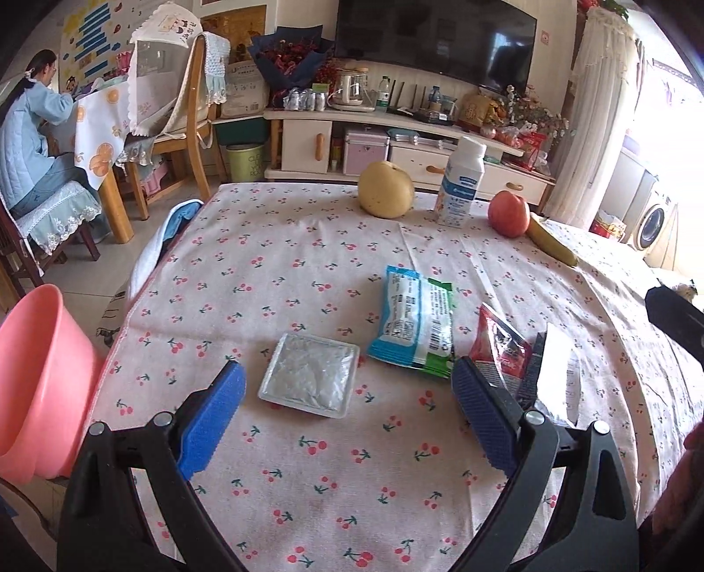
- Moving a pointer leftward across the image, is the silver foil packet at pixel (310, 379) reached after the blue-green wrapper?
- yes
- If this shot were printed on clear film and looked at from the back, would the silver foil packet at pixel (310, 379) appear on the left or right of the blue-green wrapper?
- right
